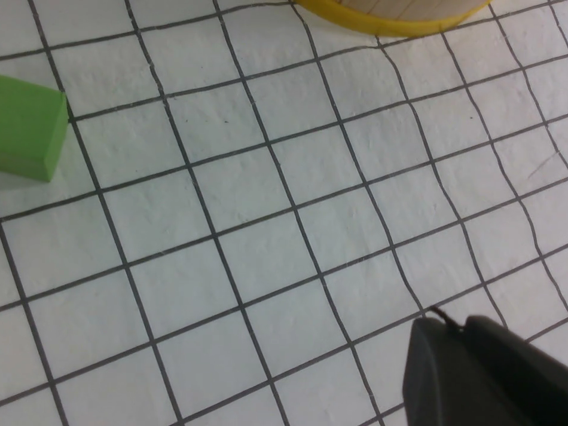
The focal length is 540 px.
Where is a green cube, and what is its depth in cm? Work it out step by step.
Pixel: (14, 135)
Edge pixels: (3, 171), (28, 82)
Size in pixels = sqrt((28 - 3)**2 + (171 - 82)**2) = 92 px
Actual size ~ 4.3 cm
Distance = focal length * actual size / size in pixels = 540 * 4.3 / 92 = 25.2 cm
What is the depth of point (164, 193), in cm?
28.2
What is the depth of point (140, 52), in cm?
29.3
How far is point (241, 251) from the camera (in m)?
0.296
